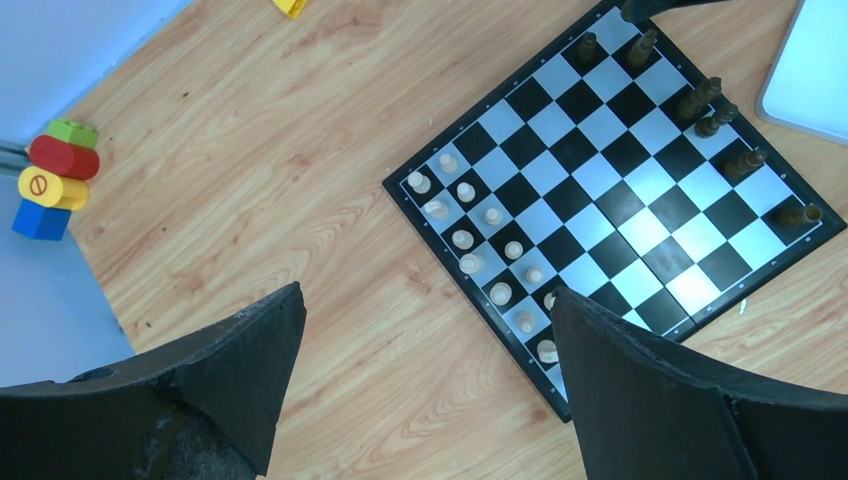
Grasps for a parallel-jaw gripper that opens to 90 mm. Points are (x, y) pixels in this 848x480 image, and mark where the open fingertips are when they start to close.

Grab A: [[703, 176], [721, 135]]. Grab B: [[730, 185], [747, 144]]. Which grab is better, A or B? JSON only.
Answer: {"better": "B", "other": "misses"}

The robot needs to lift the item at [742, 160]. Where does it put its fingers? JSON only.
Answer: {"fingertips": [[721, 137], [761, 191]]}

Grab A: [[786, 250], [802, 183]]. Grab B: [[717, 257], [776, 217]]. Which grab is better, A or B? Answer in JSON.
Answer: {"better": "A", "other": "finger_hits_object"}

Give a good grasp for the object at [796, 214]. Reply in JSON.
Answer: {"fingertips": [[779, 196], [807, 235]]}

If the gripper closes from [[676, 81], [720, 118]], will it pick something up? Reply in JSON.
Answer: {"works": true}

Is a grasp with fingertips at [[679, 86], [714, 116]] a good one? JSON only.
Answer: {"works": true}

